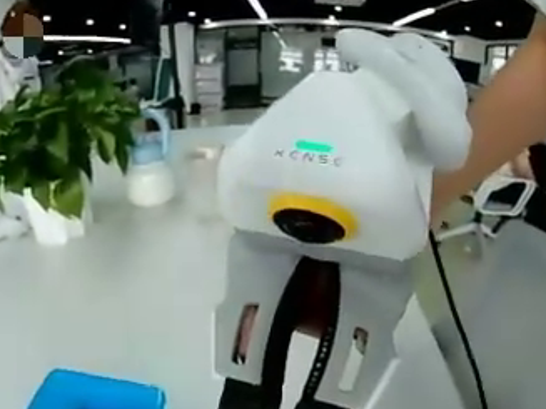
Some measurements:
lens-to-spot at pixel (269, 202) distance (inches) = 3.9
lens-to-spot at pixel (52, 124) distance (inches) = 19.1
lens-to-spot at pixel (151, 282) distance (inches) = 18.8
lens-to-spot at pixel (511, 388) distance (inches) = 9.5
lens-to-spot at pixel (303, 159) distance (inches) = 3.6
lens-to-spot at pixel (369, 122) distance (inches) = 3.7
